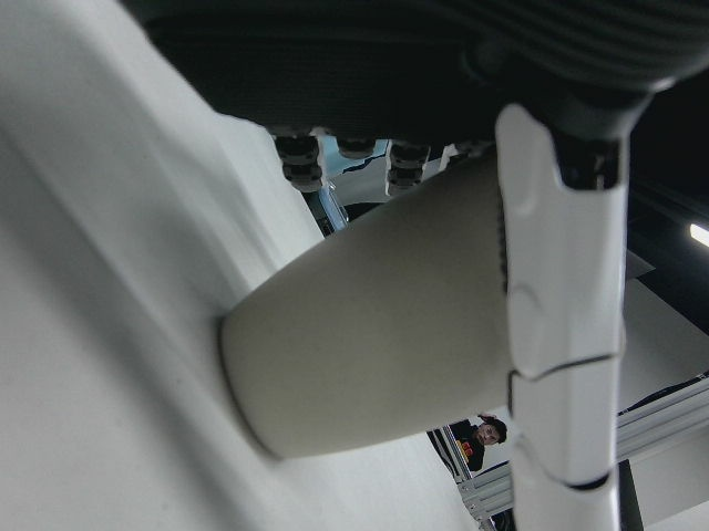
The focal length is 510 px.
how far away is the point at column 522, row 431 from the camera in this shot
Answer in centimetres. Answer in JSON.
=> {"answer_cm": 9.0}
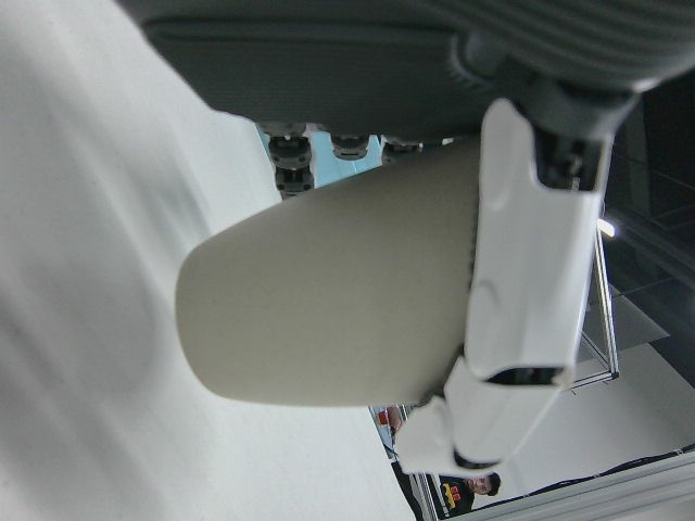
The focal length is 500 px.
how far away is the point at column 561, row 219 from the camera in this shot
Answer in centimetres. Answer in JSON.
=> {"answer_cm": 7.3}
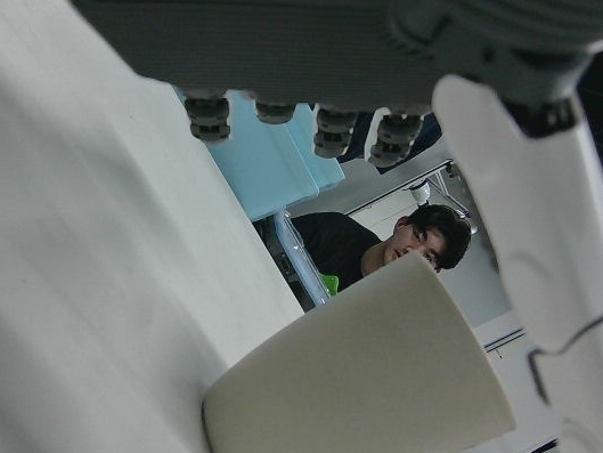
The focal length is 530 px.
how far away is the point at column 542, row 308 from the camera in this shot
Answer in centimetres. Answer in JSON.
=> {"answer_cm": 7.9}
